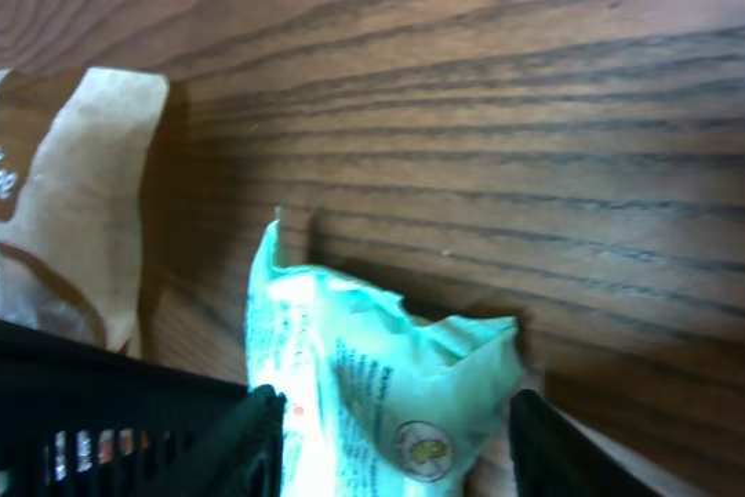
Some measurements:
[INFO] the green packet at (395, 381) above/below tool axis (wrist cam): 0.8 cm up
